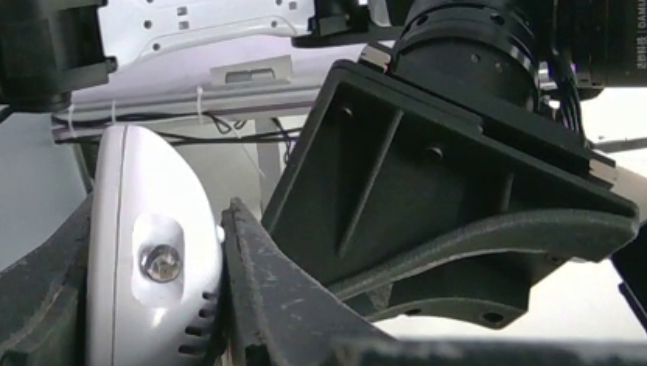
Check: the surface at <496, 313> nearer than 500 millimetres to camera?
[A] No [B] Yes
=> B
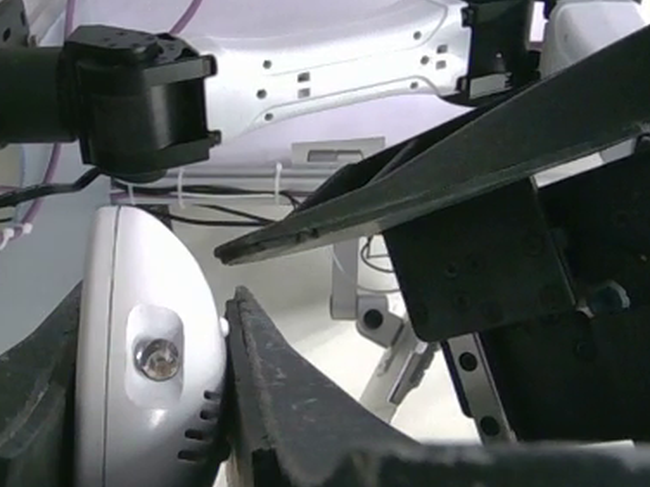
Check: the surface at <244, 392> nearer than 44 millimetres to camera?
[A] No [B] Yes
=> A
